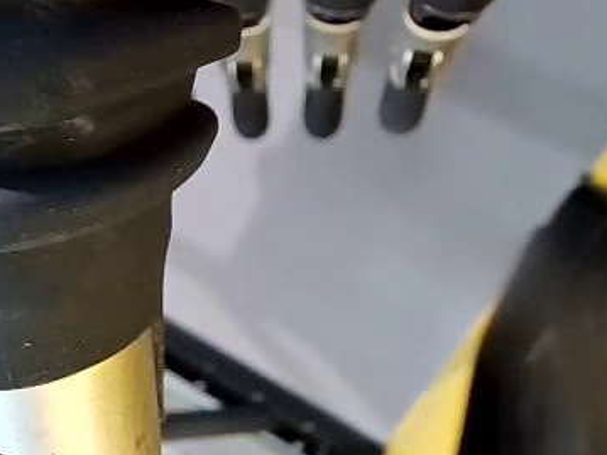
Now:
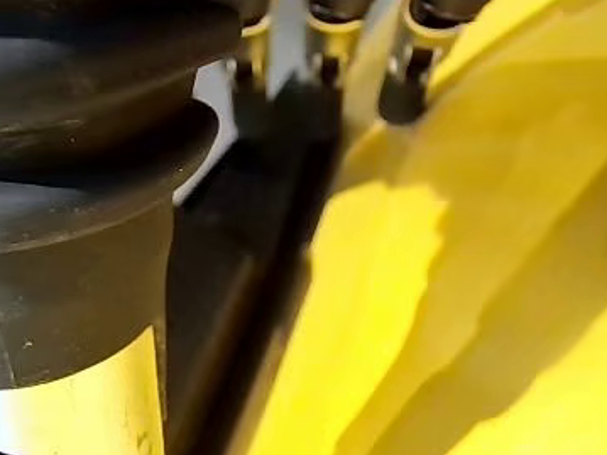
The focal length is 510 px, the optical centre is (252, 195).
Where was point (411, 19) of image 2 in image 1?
on the gripper
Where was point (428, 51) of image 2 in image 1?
on the gripper
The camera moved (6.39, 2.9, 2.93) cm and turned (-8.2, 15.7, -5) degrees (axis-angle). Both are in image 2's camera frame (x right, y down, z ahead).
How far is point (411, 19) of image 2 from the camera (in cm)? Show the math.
Match in image 1: it moves with the camera, so can't triangulate
Depth ~ 12.1 cm
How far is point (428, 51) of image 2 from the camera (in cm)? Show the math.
Match in image 1: it moves with the camera, so can't triangulate
Depth ~ 13.2 cm
